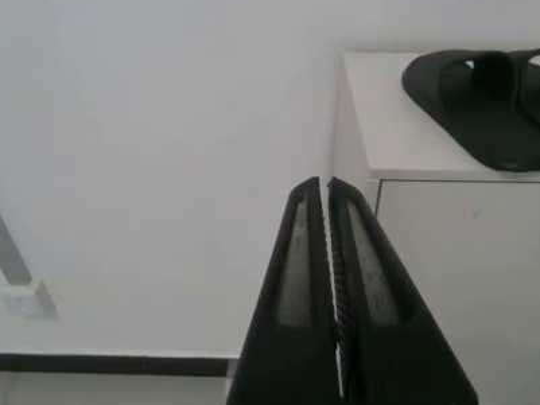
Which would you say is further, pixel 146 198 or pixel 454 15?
pixel 146 198

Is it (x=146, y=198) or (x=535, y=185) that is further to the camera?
(x=146, y=198)

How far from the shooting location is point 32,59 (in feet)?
1.568

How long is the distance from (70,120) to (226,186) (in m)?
0.198

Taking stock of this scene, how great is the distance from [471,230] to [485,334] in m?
0.133

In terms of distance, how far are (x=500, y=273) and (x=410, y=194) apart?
11.6 cm

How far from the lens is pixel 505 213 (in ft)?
0.948

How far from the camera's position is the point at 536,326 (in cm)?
36.8

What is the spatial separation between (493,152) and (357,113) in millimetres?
102

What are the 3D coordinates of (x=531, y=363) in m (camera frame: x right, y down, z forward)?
(0.252, 0.156, 0.407)

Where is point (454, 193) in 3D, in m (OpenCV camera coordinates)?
(0.119, -0.006, 0.278)

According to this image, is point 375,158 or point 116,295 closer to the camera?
point 375,158

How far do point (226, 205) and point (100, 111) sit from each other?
191mm

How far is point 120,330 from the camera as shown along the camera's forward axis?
754 millimetres

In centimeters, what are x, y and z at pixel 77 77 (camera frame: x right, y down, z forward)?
(-21.2, -13.7, 48.8)

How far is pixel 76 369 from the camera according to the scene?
2.665ft

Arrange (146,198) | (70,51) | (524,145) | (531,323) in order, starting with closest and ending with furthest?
(524,145) → (531,323) → (70,51) → (146,198)

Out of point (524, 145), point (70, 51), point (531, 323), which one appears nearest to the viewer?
point (524, 145)

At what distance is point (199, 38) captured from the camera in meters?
0.460

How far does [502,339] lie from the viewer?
0.381 meters

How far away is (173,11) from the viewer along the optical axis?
1.463ft

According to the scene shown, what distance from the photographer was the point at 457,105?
313 mm

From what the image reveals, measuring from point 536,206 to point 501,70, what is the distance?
0.363ft
